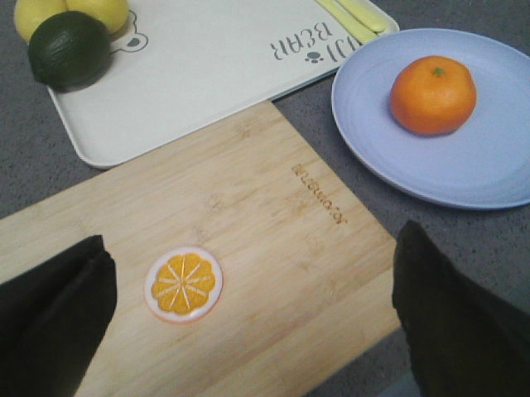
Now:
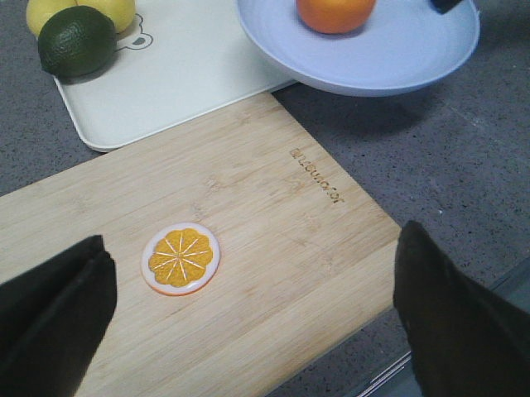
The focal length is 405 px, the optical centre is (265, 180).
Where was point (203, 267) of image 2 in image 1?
[206, 294]
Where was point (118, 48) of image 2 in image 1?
[112, 50]
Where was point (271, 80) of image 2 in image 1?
[272, 87]
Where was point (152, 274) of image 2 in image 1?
[156, 301]
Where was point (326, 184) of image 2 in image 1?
[329, 203]
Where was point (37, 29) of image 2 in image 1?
[27, 35]
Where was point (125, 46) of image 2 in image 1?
[119, 48]
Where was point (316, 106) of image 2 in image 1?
[317, 115]
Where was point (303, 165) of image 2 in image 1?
[306, 183]
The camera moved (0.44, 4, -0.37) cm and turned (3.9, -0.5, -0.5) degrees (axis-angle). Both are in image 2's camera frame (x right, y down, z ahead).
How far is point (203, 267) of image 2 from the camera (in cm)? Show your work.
In image 1: (206, 294)
Lens distortion: small
Corrected for the turn = (206, 294) rotated by (-3.9, 0.5, 0.5) degrees = (207, 324)
Shift in y = 324 - 267 = 57 px
Pixels from centre = 324 - 180 = 144 px
Depth = (focal length * move down - pixels from centre * move ahead) / shift = (405 * 4 - 144 * (-0.37)) / 57 = (1620 - (-53.28)) / 57 = 1673.28 / 57 = 29.4 cm
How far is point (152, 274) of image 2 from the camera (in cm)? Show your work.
In image 1: (156, 301)
Lens distortion: small
Corrected for the turn = (156, 301) rotated by (-3.9, 0.5, 0.5) degrees = (156, 330)
Shift in y = 330 - 274 = 56 px
Pixels from centre = 330 - 180 = 150 px
Depth = (focal length * move down - pixels from centre * move ahead) / shift = (405 * 4 - 150 * (-0.37)) / 56 = (1620 - (-55.5)) / 56 = 1675.5 / 56 = 29.9 cm
